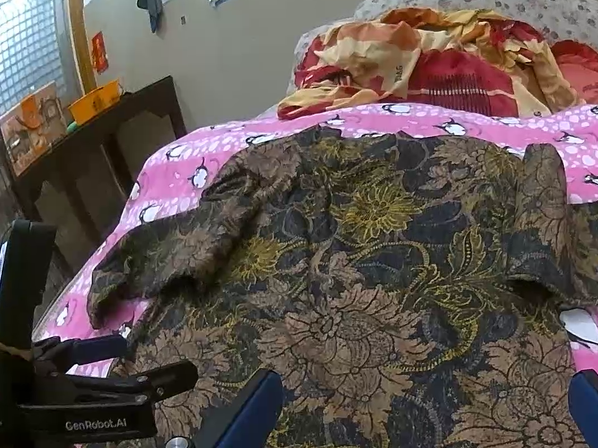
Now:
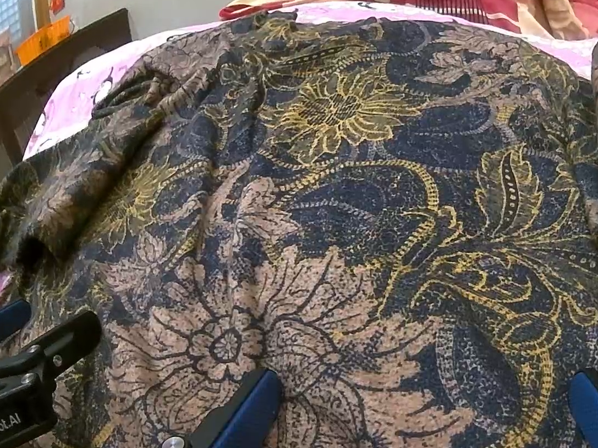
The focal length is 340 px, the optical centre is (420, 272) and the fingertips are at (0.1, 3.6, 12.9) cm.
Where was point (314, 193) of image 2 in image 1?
[368, 259]
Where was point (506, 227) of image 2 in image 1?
[462, 272]
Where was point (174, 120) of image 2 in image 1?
[269, 208]
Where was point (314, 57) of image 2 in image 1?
[359, 174]
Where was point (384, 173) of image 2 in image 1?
[403, 249]
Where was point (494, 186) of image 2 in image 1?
[458, 251]
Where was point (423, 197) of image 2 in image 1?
[421, 260]
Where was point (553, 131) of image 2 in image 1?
[496, 214]
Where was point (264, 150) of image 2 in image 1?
[339, 236]
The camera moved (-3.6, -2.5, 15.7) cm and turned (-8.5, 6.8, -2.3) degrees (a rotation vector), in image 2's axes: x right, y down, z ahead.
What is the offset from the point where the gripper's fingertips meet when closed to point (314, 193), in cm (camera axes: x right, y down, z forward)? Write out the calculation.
Same point in image 1: (368, 259)
Lens distortion: too large to triangulate
Depth: about 14.7 cm
Right of the camera: about -4.8 cm
Down from the camera: about -3.6 cm
Offset = (right, down, depth) - fingertips = (-4.8, -3.6, 14.7) - (0.1, 3.6, 12.9) = (-4.9, -7.2, 1.8) cm
Between the fingers? no
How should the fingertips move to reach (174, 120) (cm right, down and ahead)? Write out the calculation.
Same point in image 1: (269, 208)
Lens distortion: too large to triangulate
Depth: about 18.8 cm
Right of the camera: about -18.8 cm
Down from the camera: about -11.6 cm
Offset = (right, down, depth) - fingertips = (-18.8, -11.6, 18.8) - (0.1, 3.6, 12.9) = (-18.9, -15.2, 5.9) cm
Between the fingers? no
